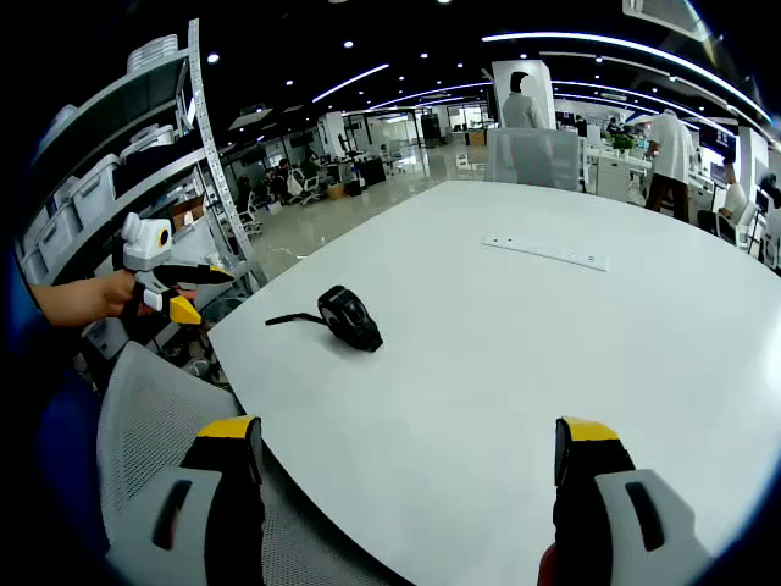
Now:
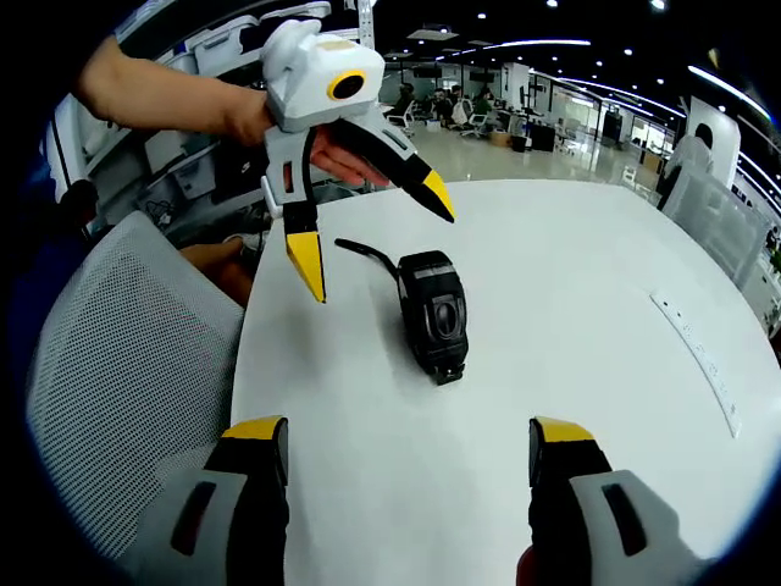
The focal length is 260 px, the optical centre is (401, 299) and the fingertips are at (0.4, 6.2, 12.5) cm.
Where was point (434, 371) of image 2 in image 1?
[367, 347]
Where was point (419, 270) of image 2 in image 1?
[330, 297]
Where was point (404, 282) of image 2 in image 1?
[327, 308]
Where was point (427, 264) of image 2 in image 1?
[333, 293]
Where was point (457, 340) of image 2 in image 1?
[367, 321]
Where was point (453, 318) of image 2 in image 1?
[359, 309]
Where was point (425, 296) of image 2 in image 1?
[340, 306]
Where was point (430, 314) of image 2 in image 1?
[347, 313]
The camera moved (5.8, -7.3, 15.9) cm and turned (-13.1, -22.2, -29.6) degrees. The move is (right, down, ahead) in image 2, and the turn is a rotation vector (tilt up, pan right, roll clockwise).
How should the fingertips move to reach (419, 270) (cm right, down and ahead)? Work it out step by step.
Same point in image 1: (330, 297)
Lens distortion: small
Without the rotation = (330, 297) rotated by (13.1, 22.2, 29.6) degrees = (454, 229)
Parallax in y = 229 − 270 = -41 px
Pixels from centre = 229 − 299 = -70 px
Depth = (focal length × move down − pixels from centre × move ahead) / parallax = (260 × (-7.3) − (-70) × 15.9) / (-41) = (-1898 − (-1113)) / (-41) = -785 / (-41) = 19.1 cm
Right of the camera = (x − centre x) × depth / focal length = (419 − 401) × 19.1 / 260 = 1.3 cm
Down from the camera = (y − centre y) × depth / focal length = (270 − 299) × 19.1 / 260 = -2.1 cm
From the fingertips = (right, down, depth) − fingertips = (1.3, -2.1, 19.1) − (0.4, 6.2, 12.5) = (0.9, -8.3, 6.6) cm
Would closing now pinch that exact spot? no
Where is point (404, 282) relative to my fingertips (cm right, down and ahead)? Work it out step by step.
Same point in image 1: (327, 308)
Lens distortion: small
Without the rotation = (327, 308) rotated by (13.1, 22.2, 29.6) degrees = (446, 238)
Parallax in y = 238 − 282 = -44 px
Pixels from centre = 238 − 299 = -61 px
Depth = (focal length × move down − pixels from centre × move ahead) / parallax = (260 × (-7.3) − (-61) × 15.9) / (-44) = (-1898 − (-969.9)) / (-44) = -928.1 / (-44) = 21.1 cm
Right of the camera = (x − centre x) × depth / focal length = (404 − 401) × 21.1 / 260 = 0.2 cm
Down from the camera = (y − centre y) × depth / focal length = (282 − 299) × 21.1 / 260 = -1.4 cm
From the fingertips = (right, down, depth) − fingertips = (0.2, -1.4, 21.1) − (0.4, 6.2, 12.5) = (-0.2, -7.6, 8.6) cm
Would closing now pinch that exact spot? no
